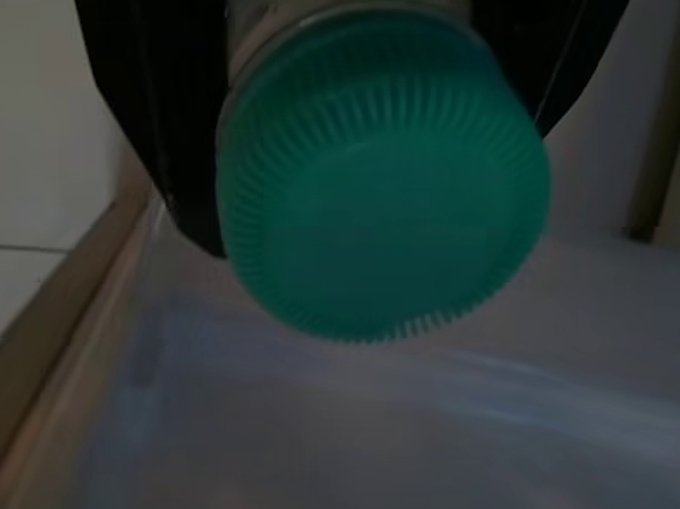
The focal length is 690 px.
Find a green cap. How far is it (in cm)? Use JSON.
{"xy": [386, 166], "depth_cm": 6.1}
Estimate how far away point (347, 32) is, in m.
0.062
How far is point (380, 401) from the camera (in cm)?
37.3
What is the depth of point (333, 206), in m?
0.063
